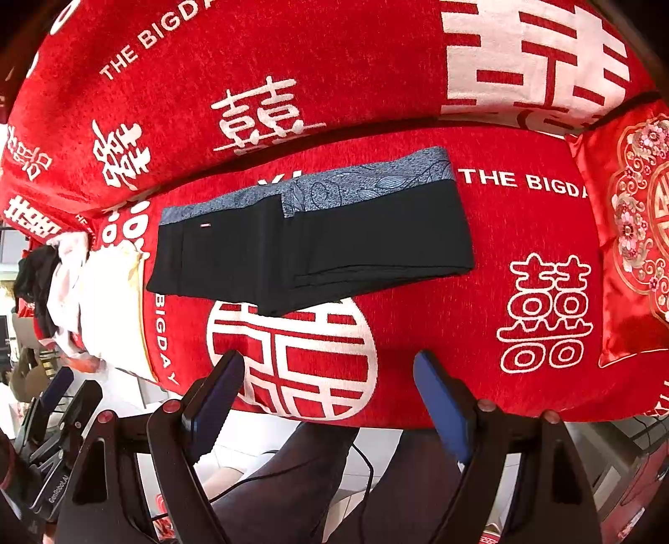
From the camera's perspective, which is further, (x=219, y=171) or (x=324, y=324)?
(x=219, y=171)

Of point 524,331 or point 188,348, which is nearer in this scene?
point 524,331

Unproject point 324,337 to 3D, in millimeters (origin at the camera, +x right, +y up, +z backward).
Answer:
(-8, -73, -370)

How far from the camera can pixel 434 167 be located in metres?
0.28

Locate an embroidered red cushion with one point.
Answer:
(636, 234)

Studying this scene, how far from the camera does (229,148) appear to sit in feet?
1.25

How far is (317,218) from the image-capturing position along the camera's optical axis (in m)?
0.34

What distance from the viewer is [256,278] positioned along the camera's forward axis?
1.288ft

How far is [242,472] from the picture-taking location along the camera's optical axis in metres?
1.02

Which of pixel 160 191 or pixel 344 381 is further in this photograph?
pixel 160 191

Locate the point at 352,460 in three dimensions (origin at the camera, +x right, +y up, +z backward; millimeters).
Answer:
(95, -715, -886)

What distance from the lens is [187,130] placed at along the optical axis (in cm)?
34.5

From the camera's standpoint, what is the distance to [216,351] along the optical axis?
44.5 cm

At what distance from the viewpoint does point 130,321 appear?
49.4 centimetres

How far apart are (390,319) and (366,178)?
190 mm

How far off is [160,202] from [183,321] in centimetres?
31.4

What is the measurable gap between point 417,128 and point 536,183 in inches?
8.48

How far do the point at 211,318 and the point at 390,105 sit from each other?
1.536 feet
